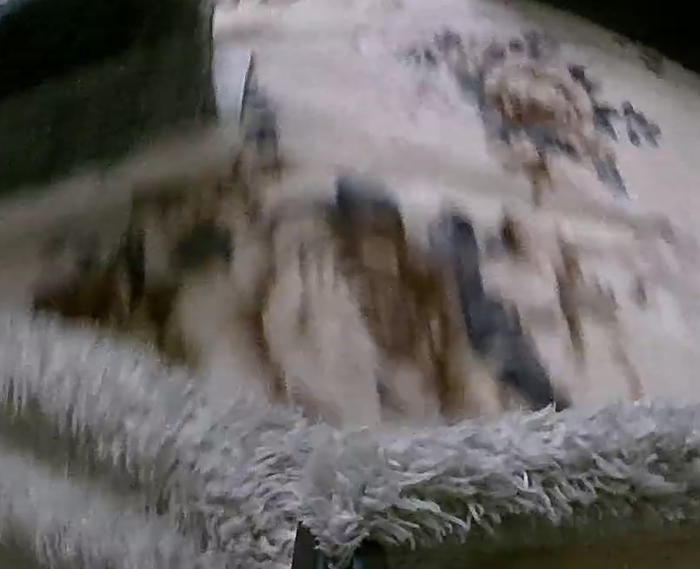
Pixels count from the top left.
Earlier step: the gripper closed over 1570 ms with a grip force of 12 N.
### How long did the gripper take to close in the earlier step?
1570 ms

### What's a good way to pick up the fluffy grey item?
Pinch a thick fold of it gently and lift slowly so the pile doesn't get pulled or snagged.

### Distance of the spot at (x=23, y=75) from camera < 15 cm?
no

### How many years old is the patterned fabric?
I can't tell its age from a photo.

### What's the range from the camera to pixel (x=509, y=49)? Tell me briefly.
Looks like 52.6 cm.

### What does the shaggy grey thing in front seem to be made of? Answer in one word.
Fabric

